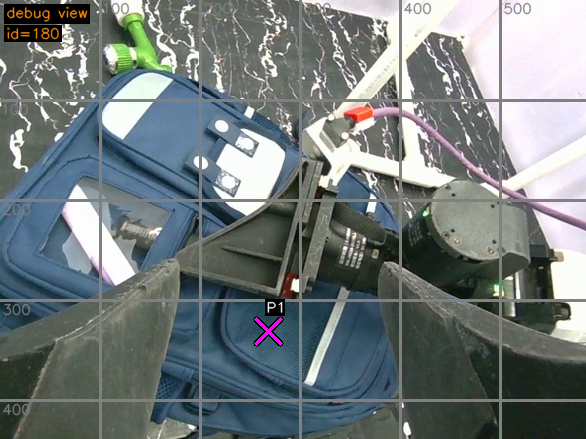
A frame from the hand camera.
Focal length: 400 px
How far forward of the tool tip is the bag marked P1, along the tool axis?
6.4 cm
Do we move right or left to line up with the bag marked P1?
left
